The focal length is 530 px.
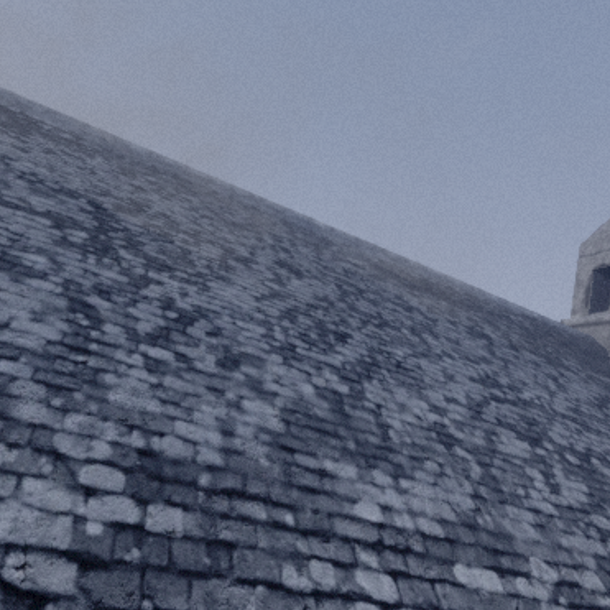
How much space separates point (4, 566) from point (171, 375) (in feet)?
7.44

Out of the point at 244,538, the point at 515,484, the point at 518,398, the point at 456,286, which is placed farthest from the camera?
the point at 456,286

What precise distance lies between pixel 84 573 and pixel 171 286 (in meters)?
3.72

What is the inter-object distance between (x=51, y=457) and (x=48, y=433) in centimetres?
23

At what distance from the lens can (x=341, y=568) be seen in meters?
4.11

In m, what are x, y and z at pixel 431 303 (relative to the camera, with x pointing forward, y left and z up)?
(10.55, -2.45, 0.00)

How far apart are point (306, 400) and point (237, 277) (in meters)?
2.43

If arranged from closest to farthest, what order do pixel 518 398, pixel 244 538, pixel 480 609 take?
1. pixel 244 538
2. pixel 480 609
3. pixel 518 398

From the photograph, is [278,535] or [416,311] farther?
[416,311]

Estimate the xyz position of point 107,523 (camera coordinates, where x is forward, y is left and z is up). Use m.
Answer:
(3.42, 1.34, -1.49)

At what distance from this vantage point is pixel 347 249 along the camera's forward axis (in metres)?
11.0

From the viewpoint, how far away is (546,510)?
6.29 metres

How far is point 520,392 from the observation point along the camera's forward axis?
29.0 ft

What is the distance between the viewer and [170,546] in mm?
3522

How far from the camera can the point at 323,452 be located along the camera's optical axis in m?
5.13

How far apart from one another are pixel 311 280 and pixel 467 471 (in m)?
3.83

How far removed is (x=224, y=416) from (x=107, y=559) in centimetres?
179

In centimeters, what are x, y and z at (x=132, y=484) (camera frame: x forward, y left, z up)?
(377, 129, -133)

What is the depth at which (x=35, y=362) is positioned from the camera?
13.9 feet

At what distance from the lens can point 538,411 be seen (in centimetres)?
854

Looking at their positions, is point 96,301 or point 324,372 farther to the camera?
point 324,372

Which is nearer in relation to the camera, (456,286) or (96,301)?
(96,301)

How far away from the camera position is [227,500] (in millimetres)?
4086
